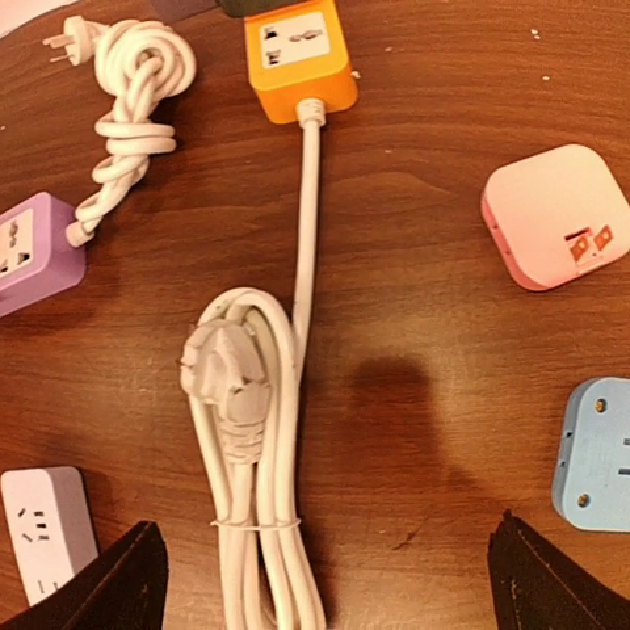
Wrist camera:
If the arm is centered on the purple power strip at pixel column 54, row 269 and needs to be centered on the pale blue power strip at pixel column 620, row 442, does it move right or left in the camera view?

Right

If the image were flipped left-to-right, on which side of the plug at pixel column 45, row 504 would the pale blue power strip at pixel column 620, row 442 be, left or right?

Left

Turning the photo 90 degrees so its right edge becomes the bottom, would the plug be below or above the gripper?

Above

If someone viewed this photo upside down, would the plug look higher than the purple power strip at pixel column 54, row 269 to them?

Yes

